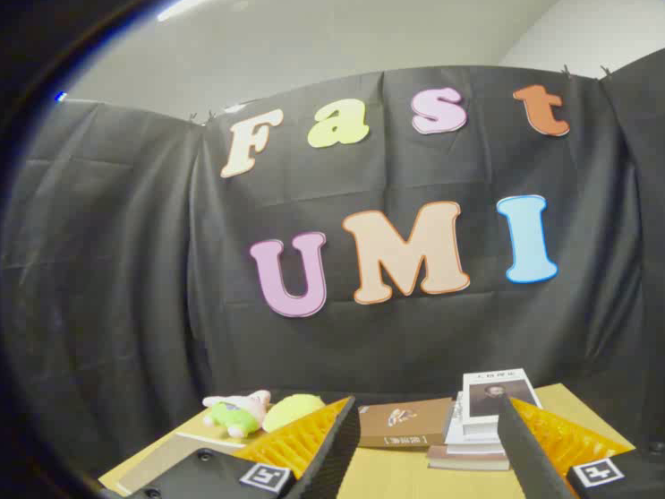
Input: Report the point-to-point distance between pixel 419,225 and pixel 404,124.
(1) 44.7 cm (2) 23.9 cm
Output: (1)
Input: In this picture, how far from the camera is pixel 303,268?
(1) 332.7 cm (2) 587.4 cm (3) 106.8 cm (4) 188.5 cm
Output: (3)
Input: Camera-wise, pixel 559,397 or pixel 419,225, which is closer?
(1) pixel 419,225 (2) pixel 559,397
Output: (2)
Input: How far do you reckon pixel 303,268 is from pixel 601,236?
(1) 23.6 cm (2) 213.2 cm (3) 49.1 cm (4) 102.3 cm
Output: (4)
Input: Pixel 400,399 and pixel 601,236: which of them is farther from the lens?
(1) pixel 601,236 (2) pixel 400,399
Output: (2)
